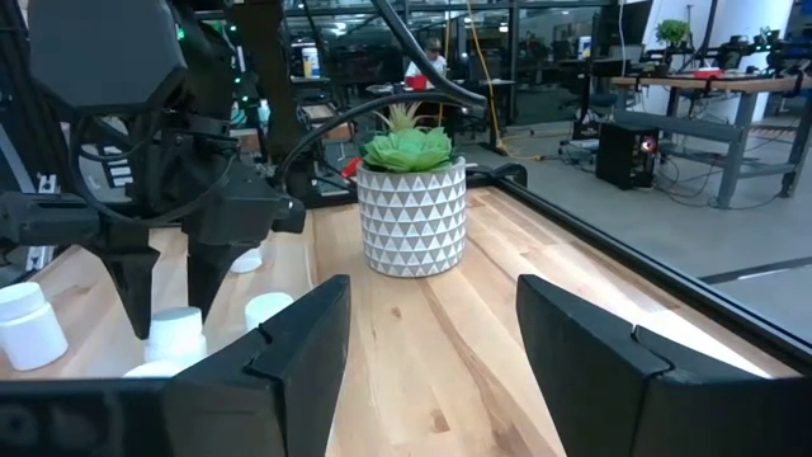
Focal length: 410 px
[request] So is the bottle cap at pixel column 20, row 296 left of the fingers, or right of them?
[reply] left
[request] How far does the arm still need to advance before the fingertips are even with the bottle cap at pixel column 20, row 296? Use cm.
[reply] 21.6 cm
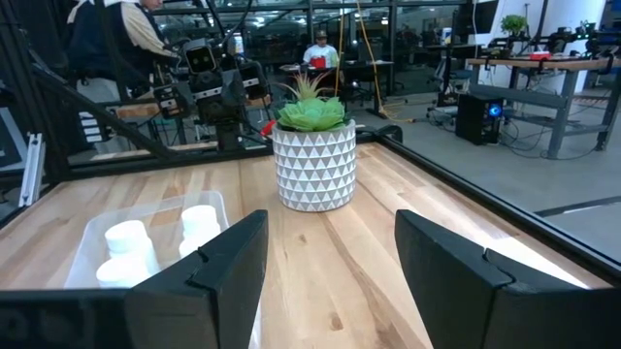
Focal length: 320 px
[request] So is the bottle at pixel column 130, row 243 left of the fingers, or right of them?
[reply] left
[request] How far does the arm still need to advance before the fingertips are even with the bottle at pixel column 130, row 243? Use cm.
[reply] 14.5 cm
